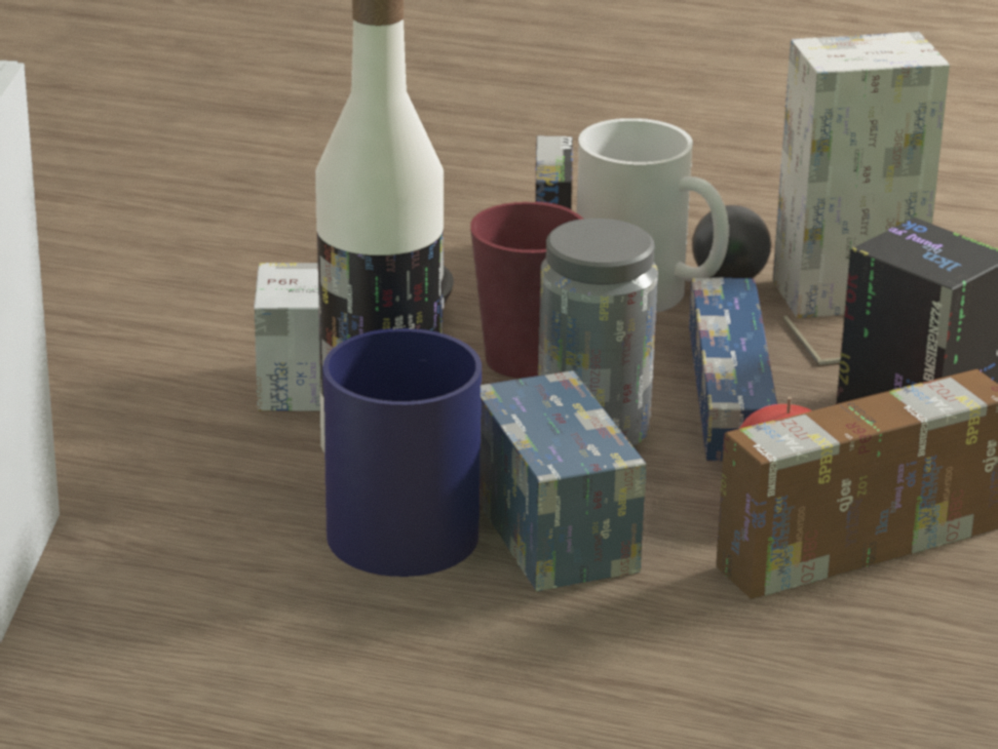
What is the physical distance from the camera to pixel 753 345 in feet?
5.38

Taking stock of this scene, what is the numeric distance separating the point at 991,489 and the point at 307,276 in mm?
455

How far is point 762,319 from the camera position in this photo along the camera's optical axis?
1755 millimetres

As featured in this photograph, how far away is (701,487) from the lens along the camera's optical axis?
155.7 cm

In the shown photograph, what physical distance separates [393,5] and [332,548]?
0.32 metres

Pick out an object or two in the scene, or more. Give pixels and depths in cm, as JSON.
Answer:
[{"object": "mug", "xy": [649, 194], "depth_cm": 171.4}, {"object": "box", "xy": [859, 484], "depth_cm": 144.8}]

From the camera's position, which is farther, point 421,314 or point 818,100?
point 818,100

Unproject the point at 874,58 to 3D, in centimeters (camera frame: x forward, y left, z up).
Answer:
(169.1, -25.1, 21.1)

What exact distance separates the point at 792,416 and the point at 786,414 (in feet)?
0.22

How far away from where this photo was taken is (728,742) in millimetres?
1331

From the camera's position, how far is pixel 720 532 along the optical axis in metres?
1.46

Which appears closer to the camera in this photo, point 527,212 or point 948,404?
point 948,404

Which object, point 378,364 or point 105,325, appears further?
point 105,325

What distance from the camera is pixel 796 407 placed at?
60.27 inches

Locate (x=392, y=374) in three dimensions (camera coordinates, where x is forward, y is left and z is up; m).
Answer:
(1.499, 0.063, 0.000)

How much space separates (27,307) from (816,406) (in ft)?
1.73

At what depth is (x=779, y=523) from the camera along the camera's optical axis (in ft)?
4.70

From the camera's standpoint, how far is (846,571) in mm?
1474
